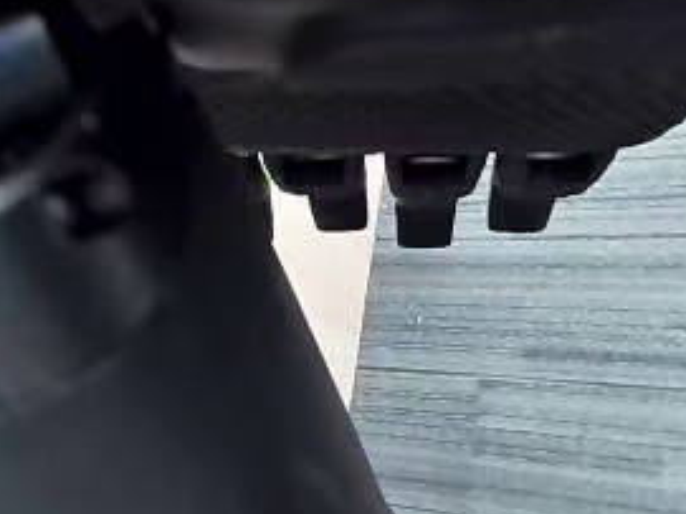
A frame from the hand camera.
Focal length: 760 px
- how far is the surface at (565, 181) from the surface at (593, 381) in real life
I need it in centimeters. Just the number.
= 52.5
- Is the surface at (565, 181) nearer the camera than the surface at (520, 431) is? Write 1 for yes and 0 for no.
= 1
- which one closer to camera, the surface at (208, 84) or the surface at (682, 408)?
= surface at (208, 84)
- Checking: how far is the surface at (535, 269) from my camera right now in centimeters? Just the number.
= 64.4
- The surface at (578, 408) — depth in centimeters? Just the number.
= 59.5
